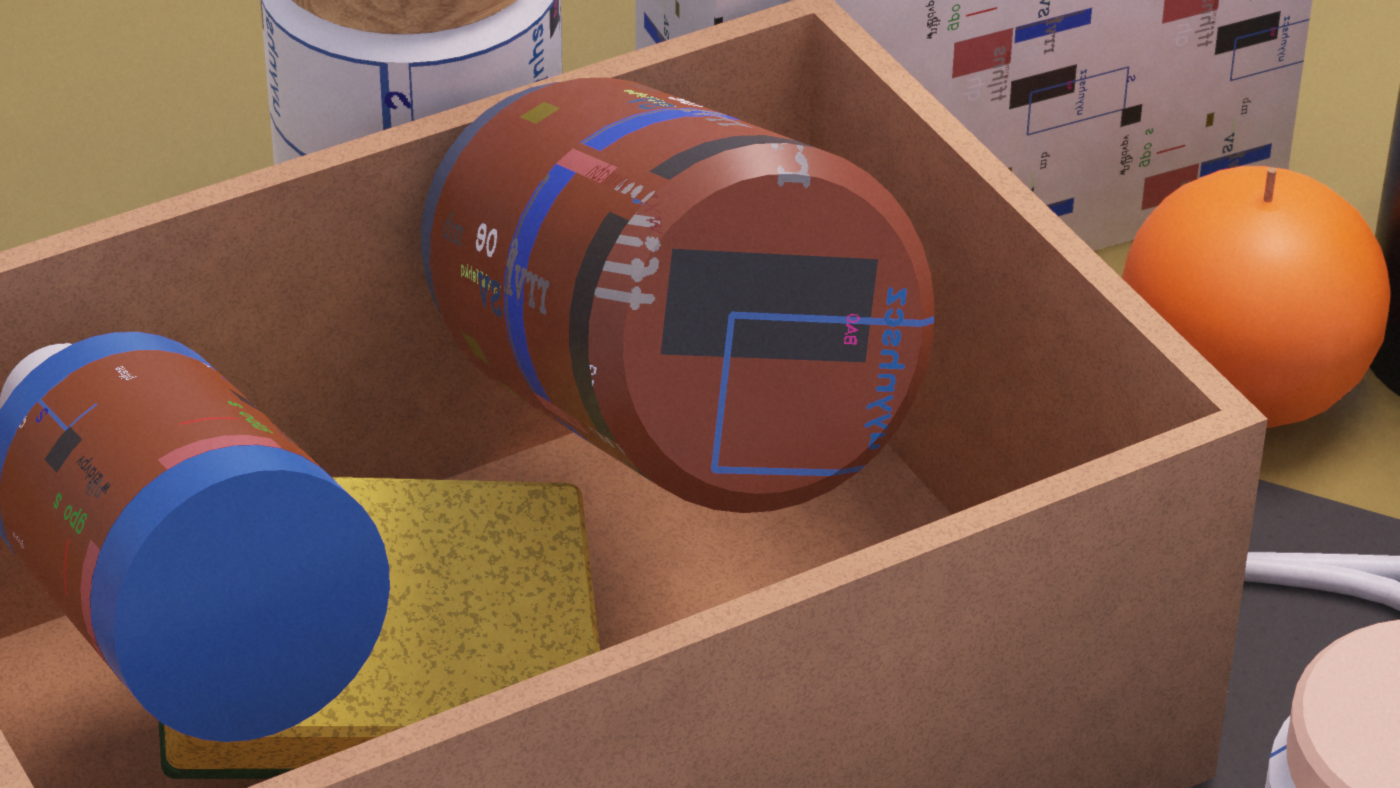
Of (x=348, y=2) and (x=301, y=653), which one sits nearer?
(x=301, y=653)

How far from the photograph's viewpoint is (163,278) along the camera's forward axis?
0.901m

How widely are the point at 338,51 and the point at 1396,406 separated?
321 millimetres

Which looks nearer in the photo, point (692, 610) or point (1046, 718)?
point (1046, 718)

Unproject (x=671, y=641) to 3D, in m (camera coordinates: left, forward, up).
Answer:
(0.006, 0.779, -0.053)

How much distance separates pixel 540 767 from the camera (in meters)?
0.777

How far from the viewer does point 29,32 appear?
1.159 meters

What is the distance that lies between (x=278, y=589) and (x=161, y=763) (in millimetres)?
112

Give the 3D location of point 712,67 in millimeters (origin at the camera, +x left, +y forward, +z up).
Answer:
(-3, 953, 86)

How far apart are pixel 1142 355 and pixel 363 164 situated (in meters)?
0.203

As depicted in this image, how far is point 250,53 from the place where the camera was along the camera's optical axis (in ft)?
3.778

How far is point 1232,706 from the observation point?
0.933 meters

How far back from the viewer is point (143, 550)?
0.757 metres

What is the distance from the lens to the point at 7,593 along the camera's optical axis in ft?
3.072

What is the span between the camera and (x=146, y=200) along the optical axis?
1.093 m

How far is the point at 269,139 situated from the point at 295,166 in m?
0.213
